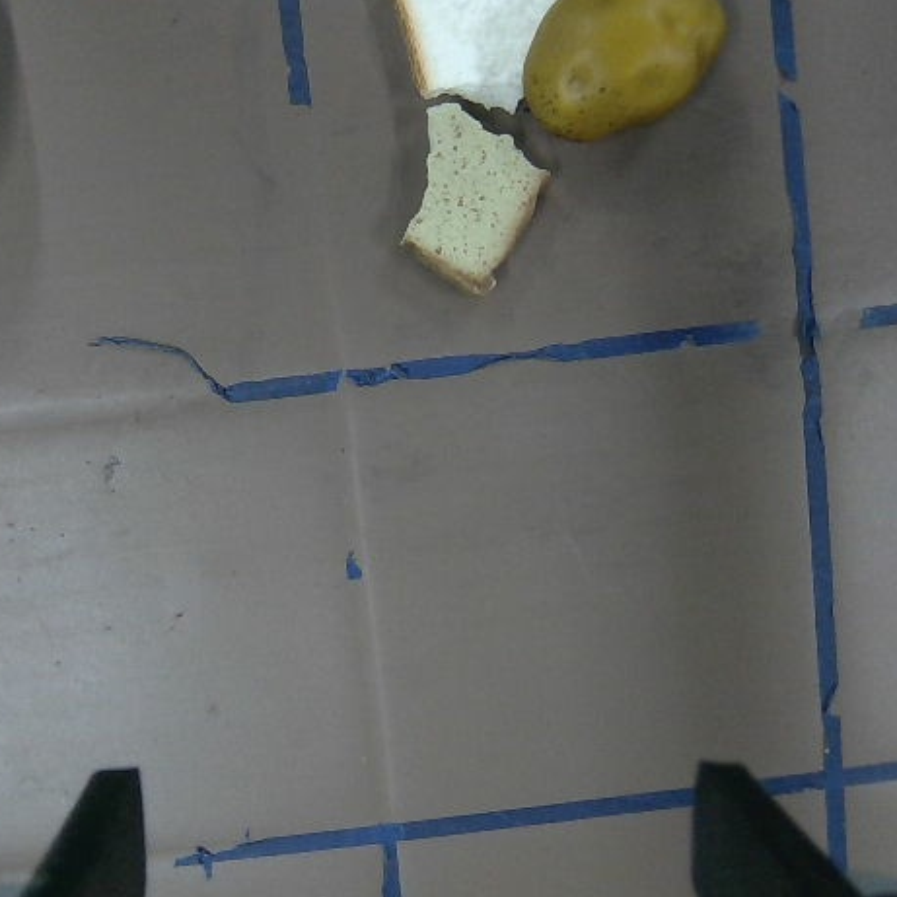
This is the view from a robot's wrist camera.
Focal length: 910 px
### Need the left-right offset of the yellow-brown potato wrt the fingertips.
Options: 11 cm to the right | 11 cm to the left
11 cm to the right

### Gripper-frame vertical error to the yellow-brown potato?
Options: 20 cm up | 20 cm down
20 cm up

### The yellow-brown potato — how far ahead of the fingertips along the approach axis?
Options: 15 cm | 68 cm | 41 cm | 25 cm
25 cm

